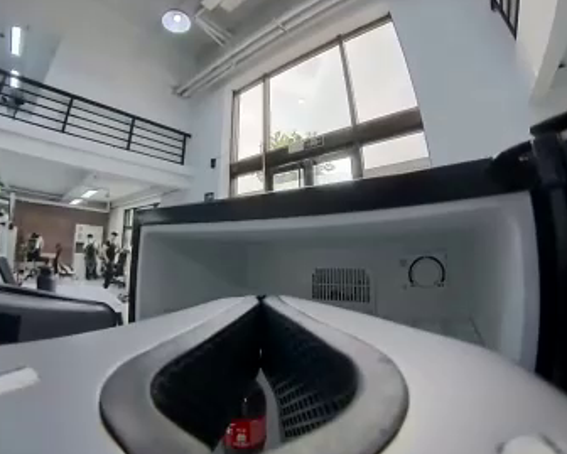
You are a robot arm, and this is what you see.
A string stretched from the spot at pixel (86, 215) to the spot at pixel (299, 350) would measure 712 cm.
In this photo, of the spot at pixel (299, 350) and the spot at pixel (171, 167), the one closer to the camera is the spot at pixel (299, 350).
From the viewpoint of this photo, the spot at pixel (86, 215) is 531 cm away.
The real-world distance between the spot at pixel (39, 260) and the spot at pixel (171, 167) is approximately 364 cm.
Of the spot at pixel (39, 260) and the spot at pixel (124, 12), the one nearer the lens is the spot at pixel (124, 12).
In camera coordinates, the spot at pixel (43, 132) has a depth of 297 cm.
